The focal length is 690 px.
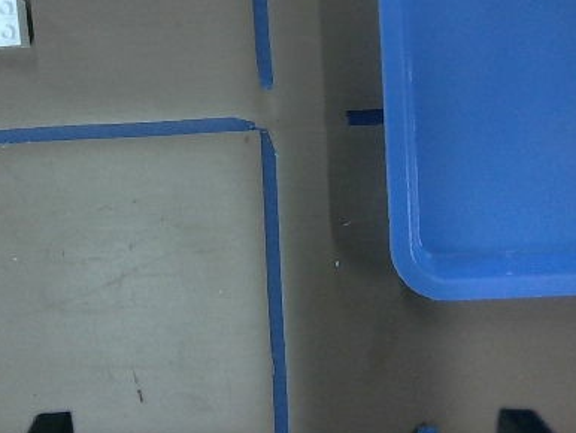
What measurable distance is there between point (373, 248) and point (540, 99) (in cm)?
15.3

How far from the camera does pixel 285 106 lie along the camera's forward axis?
47.9cm

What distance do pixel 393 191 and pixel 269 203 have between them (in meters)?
0.088

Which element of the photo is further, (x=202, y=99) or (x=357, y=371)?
(x=357, y=371)

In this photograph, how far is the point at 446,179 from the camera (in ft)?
1.609

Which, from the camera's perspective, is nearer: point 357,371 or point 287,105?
point 287,105

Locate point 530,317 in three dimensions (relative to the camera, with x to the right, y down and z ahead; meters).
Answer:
(0.171, 0.071, 0.510)

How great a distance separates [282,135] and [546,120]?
0.592ft

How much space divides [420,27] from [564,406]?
290 millimetres

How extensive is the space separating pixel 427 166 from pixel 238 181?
132 millimetres

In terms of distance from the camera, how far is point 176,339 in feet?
1.660

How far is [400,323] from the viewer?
50.9 cm

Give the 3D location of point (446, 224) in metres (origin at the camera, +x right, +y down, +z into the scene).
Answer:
(0.111, 0.005, 0.496)

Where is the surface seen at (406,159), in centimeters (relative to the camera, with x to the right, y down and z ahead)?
(7.7, -3.8, 45.7)

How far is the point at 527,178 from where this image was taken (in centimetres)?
49.2

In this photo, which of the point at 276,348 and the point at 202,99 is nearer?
the point at 202,99

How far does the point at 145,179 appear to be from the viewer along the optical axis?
485mm

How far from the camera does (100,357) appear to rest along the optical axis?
507 millimetres

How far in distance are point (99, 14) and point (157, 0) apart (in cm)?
4.2

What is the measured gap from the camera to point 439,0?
469 millimetres

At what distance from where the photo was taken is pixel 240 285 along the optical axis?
50.1 centimetres
